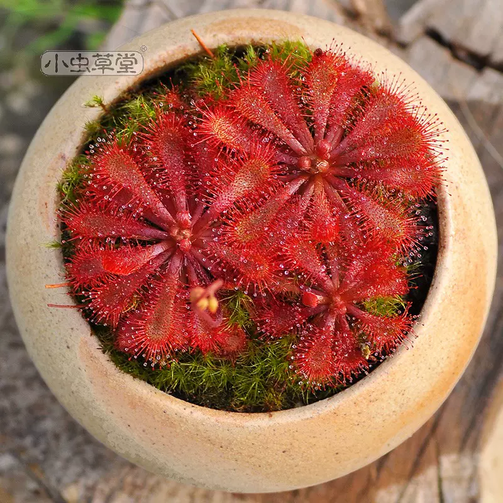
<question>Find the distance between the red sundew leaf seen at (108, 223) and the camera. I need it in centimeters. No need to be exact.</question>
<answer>Looks like 14 centimeters.</answer>
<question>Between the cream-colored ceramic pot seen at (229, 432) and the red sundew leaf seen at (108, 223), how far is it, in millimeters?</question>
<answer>Looks like 44 millimeters.</answer>
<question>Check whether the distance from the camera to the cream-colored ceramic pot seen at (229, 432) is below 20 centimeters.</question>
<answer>yes</answer>
